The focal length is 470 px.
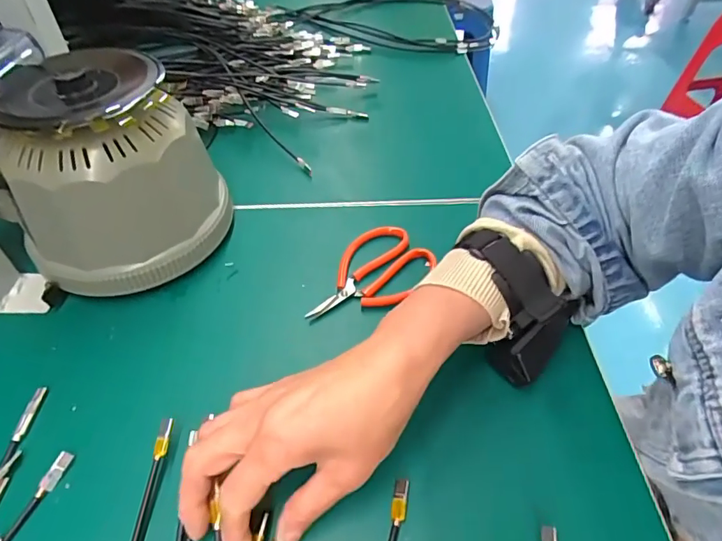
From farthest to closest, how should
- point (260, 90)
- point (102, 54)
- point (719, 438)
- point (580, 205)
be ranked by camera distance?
point (260, 90), point (102, 54), point (580, 205), point (719, 438)

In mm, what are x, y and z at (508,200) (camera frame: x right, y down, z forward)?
(99, -48, 315)

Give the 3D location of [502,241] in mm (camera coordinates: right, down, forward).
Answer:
(92, -20, 306)

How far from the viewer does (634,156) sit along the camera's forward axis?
28.8 centimetres

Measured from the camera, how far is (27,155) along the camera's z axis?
311 millimetres

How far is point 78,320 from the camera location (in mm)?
366

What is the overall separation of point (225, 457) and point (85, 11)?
0.750 m

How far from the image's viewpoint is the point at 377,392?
25.1cm

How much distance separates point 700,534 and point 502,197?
0.698 ft

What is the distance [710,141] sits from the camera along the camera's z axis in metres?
0.243

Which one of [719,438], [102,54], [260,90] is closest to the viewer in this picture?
[719,438]

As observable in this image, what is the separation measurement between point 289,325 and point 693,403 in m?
0.256

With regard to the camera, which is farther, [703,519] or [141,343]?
[141,343]

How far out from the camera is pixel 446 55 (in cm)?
65.8

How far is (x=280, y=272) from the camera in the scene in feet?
1.309

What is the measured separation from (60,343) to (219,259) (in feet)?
0.424

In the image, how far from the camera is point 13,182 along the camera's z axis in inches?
12.46

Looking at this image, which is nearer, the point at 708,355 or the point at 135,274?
the point at 708,355

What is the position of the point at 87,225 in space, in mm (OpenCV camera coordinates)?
(-195, -32, 338)

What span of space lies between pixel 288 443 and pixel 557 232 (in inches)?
7.92

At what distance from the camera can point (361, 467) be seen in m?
0.250

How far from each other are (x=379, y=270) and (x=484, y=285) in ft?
0.376

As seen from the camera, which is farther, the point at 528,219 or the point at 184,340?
the point at 184,340
